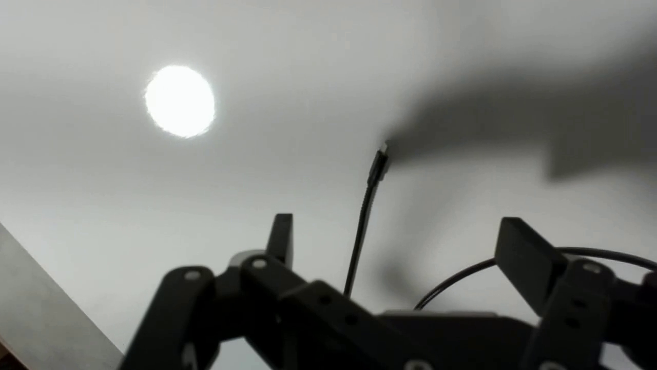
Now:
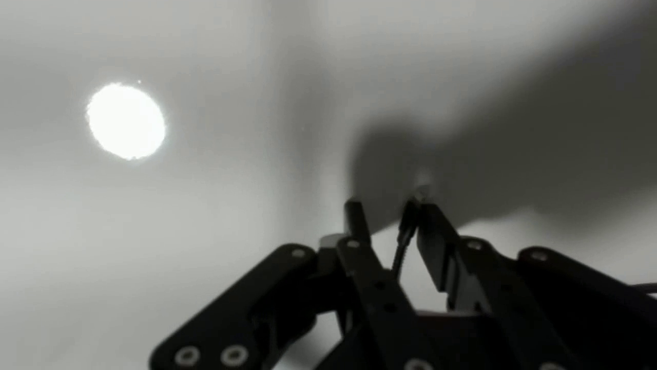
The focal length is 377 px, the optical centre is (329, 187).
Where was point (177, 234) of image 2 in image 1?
[200, 158]
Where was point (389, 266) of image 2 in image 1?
[358, 203]
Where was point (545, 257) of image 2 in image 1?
on the gripper
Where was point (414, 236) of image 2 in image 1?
[380, 180]
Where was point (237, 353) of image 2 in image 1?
on the gripper
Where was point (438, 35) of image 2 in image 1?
[401, 18]
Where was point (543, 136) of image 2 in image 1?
[484, 105]
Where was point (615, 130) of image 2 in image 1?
[544, 105]
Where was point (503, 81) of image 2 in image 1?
[452, 58]
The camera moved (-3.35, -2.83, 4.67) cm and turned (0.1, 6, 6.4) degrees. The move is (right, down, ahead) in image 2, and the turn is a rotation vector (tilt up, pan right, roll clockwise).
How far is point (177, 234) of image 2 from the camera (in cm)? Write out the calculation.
Same point in image 1: (200, 158)
Lens distortion: small
With the camera's turn undone = (200, 158) rotated by (-0.1, -6, -6.4) degrees = (152, 175)
Disparity in y = 175 - 234 = -59 px
Pixels from centre = 175 - 187 = -12 px
Depth = (focal length * move down - pixels from centre * move ahead) / disparity = (377 * (-2.83) - (-12) * 4.67) / (-59) = (-1066.91 - (-56.04)) / (-59) = -1010.87 / (-59) = 17.1 cm
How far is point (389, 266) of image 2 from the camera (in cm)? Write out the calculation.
Same point in image 1: (358, 203)
Lens distortion: small
With the camera's turn undone = (358, 203) rotated by (-0.1, -6, -6.4) degrees = (320, 202)
Disparity in x = 320 - 389 = -69 px
Pixels from centre = 320 - 329 = -9 px
Depth = (focal length * move right - pixels from centre * move ahead) / disparity = (377 * (-3.35) - (-9) * 4.67) / (-69) = (-1262.95 - (-42.03)) / (-69) = -1220.92 / (-69) = 17.7 cm
